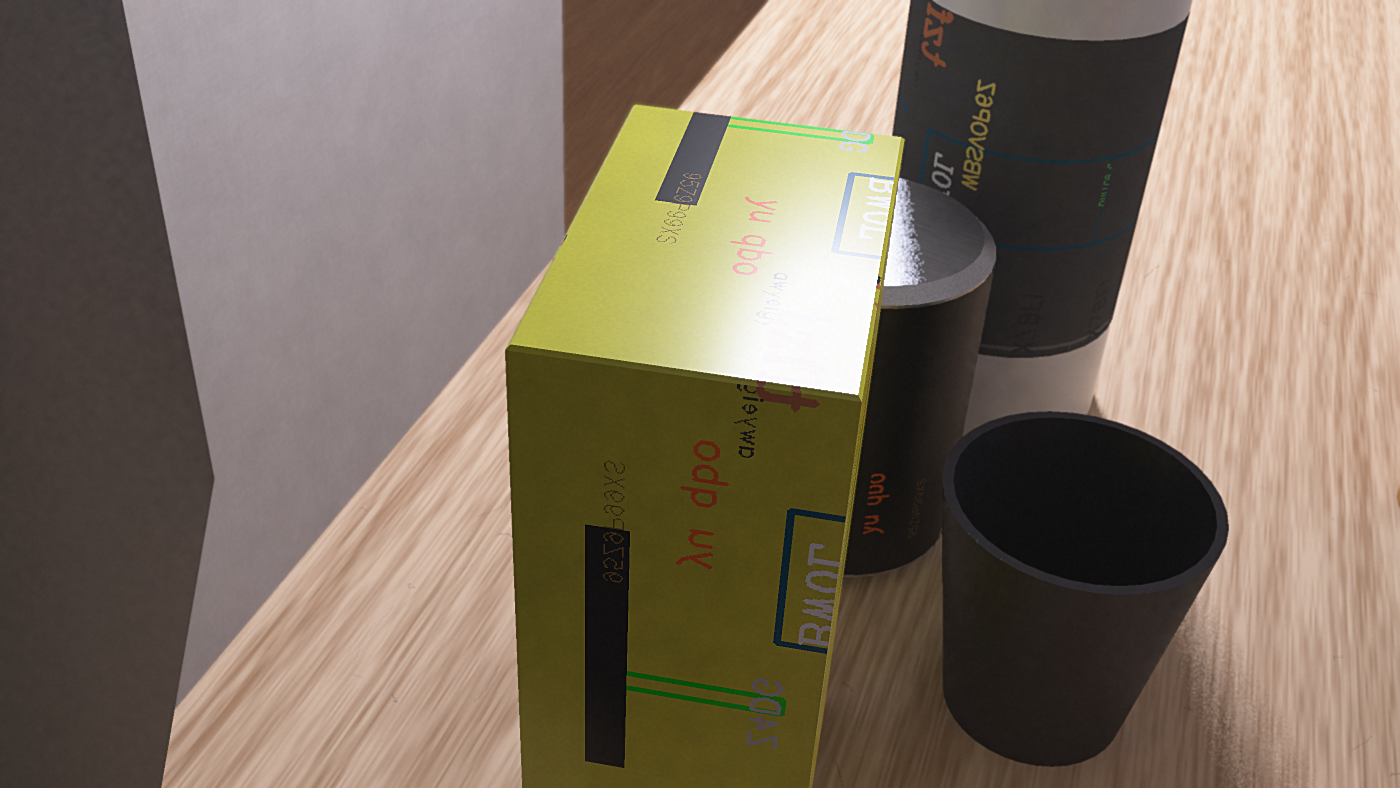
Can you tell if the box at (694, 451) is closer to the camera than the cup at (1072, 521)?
Yes.
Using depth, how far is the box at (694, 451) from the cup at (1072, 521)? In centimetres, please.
20.7 cm.
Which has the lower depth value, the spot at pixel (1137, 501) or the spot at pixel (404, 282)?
The spot at pixel (1137, 501).
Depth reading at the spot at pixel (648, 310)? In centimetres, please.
26.0 cm.
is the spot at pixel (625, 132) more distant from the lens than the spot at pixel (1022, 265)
No.
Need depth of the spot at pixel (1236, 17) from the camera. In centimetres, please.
88.1 cm.
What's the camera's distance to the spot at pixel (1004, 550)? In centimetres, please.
43.2 cm.
